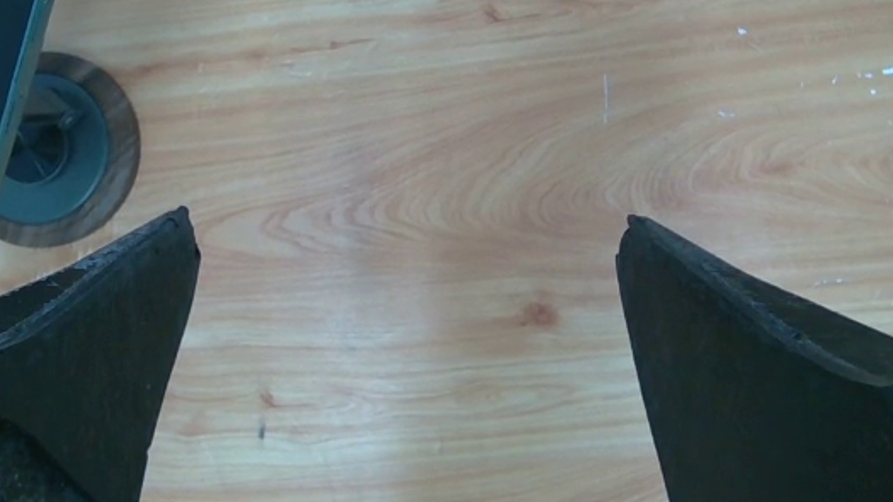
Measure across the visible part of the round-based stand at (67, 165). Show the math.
Physical size ≈ 8.8 cm
Opposite edges: (35, 247), (105, 74)
Apparent size = √((105 − 35)² + (247 − 74)²) = 187 px
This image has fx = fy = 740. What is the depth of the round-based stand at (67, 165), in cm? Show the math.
Distance = focal length × physical size / apparent size = 740 × 8.8 / 187 = 34.8 cm
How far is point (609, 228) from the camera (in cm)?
33.7
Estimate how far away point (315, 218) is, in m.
0.345
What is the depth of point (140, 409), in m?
0.118
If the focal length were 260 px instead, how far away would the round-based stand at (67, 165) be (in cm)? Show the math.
Distance = focal length × physical size / apparent size = 260 × 8.8 / 187 = 12.2 cm
